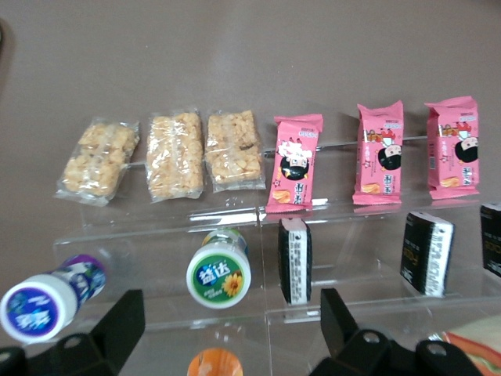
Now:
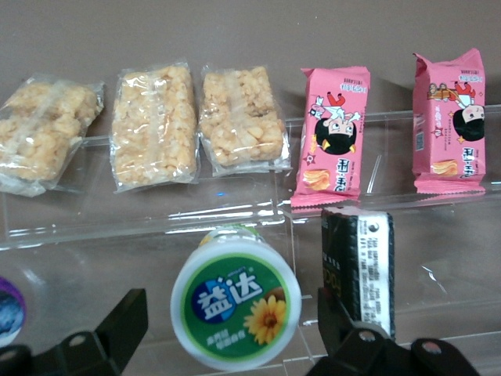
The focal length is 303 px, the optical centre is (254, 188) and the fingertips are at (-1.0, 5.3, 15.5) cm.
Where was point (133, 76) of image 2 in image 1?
[159, 120]
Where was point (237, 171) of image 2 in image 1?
[230, 189]
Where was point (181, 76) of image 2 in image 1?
[192, 121]
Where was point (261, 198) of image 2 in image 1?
[249, 204]
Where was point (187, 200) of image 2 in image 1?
[198, 204]
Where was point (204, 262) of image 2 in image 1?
[202, 257]
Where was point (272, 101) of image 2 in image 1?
[255, 138]
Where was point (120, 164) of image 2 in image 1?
[153, 184]
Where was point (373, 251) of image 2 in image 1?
[297, 250]
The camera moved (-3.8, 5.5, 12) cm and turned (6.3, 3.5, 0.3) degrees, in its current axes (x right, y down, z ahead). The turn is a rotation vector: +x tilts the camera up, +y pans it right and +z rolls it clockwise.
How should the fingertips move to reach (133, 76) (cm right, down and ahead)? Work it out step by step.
Same point in image 1: (159, 120)
Lens distortion: small
Without the rotation = (159, 120) rotated by (-6.3, -3.5, -0.3) degrees = (140, 154)
Parallax in y = 154 - 76 = 78 px
Pixels from centre = 154 - 188 = -34 px
Depth = (focal length × move down - pixels from centre × move ahead) / parallax = (303 × 5.5 - (-34) × 12) / 78 = (1666.5 - (-408)) / 78 = 2074.5 / 78 = 26.6 cm
Right of the camera = (x - centre x) × depth / focal length = (133 - 254) × 26.6 / 303 = -10.6 cm
Down from the camera = (y - centre y) × depth / focal length = (76 - 188) × 26.6 / 303 = -9.8 cm
From the fingertips = (right, down, depth) - fingertips = (-10.6, -9.8, 26.6) - (-1.0, 5.3, 15.5) = (-9.6, -15.1, 11.1) cm
Between the fingers? no
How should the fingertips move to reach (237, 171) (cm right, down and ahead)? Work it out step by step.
Same point in image 1: (230, 189)
Lens distortion: small
Without the rotation = (230, 189) rotated by (-6.3, -3.5, -0.3) degrees = (211, 223)
Parallax in y = 223 - 171 = 52 px
Pixels from centre = 223 - 188 = 35 px
Depth = (focal length × move down - pixels from centre × move ahead) / parallax = (303 × 5.5 - 35 × 12) / 52 = (1666.5 - 420) / 52 = 1246.5 / 52 = 24.0 cm
Right of the camera = (x - centre x) × depth / focal length = (237 - 254) × 24.0 / 303 = -1.3 cm
Down from the camera = (y - centre y) × depth / focal length = (171 - 188) × 24.0 / 303 = -1.3 cm
From the fingertips = (right, down, depth) - fingertips = (-1.3, -1.3, 24.0) - (-1.0, 5.3, 15.5) = (-0.3, -6.6, 8.5) cm
Between the fingers? no
